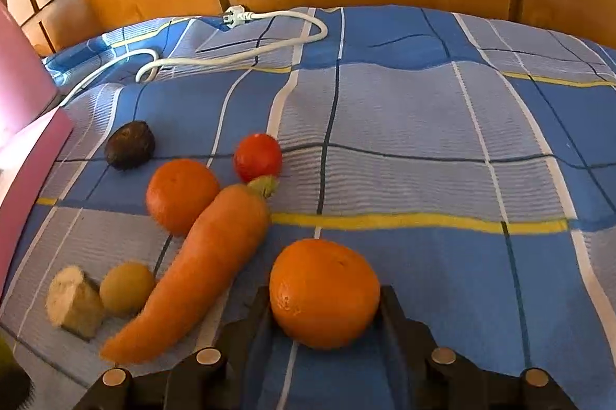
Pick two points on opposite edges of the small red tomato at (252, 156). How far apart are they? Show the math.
Actual size ≈ 2.6 cm
Edges: (233, 161), (281, 151)
Size in the image = √((281 - 233)² + (161 - 151)²) = 49 px
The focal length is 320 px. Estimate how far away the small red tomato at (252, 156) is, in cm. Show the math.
Distance from the camera = focal length × actual size / size in the image = 320 × 2.6 / 49 = 17.0 cm
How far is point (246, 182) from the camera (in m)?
0.169
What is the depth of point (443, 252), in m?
0.136
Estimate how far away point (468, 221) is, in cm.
14.4
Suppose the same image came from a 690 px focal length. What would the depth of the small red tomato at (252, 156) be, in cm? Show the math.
Distance from the camera = focal length × actual size / size in the image = 690 × 2.6 / 49 = 36.6 cm
